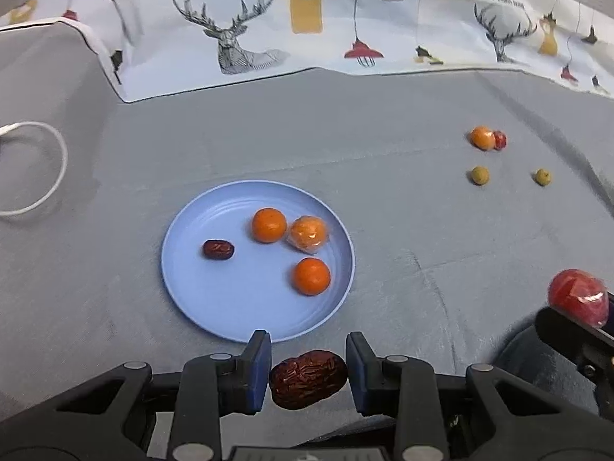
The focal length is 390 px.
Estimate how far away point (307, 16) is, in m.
0.641
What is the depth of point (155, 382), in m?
0.091
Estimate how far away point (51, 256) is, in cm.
29.0
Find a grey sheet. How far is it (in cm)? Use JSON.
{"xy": [20, 308], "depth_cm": 23.5}
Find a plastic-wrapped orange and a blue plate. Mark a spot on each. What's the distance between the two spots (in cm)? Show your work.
Plastic-wrapped orange: at (309, 233), depth: about 40.3 cm
Blue plate: at (241, 294), depth: about 38.2 cm
Offset across the image: about 9.0 cm
Depth offset = 40.3 - 38.2 = 2.1 cm
Straight-line distance = sqrt(offset across the image^2 + depth offset^2) = sqrt(9.0^2 + 2.1^2) = 9.2 cm
